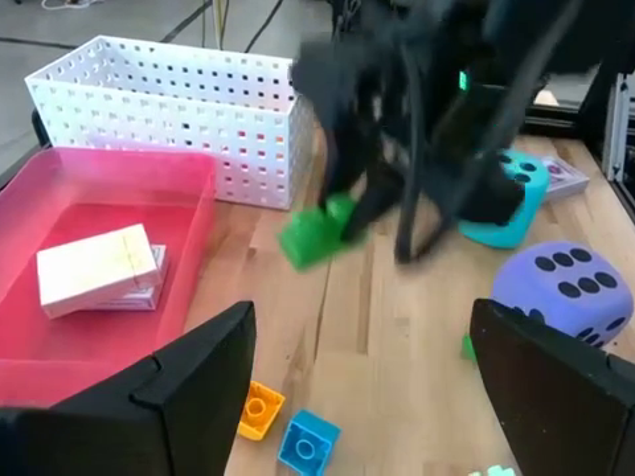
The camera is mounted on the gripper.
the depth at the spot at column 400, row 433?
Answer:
31.8 centimeters
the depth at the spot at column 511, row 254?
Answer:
46.4 centimeters
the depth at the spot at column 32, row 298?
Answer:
39.4 centimeters
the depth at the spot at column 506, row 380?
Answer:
8.8 centimeters
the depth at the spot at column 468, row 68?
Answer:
22.9 centimeters
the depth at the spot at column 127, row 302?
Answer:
37.5 centimeters
